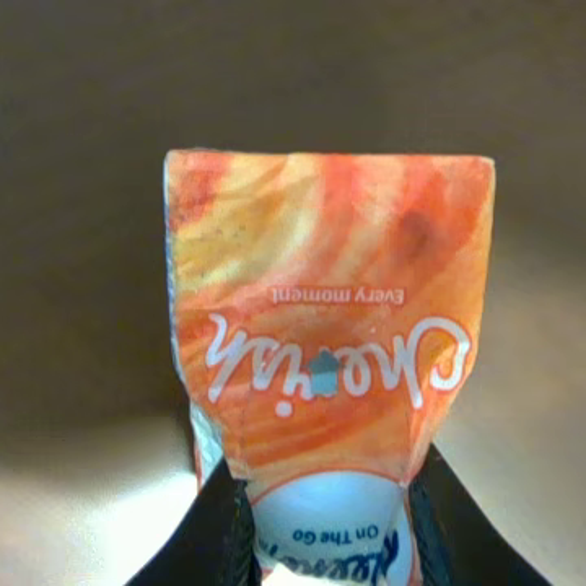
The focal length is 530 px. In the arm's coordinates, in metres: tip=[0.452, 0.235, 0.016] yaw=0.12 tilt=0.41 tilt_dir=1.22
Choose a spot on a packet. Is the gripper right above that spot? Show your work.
Packet: at (327, 244)
Going straight down, the gripper lands at: (319, 484)
Gap right in the picture ~ -0.003 m
Gap up in the picture ~ 0.043 m
Picture right, in the arm's axes = (cos(yaw), sin(yaw)) = (cos(0.12), sin(0.12)) = (0.993, 0.120)
Picture up, in the arm's axes = (-sin(yaw), cos(yaw)) = (-0.120, 0.993)
Move = gap right * picture right + gap up * picture up = -0.003 * (0.993, 0.120) + 0.043 * (-0.120, 0.993) = (-0.008, 0.042) m
Target = tip + move = (0.452, 0.235) + (-0.008, 0.042) = (0.444, 0.277) m
Distance to move = sqrt((-0.008)**2 + 0.042**2) = 0.043 m
Lined up (within 0.02 m)? 0.043 >= 0.02, so no
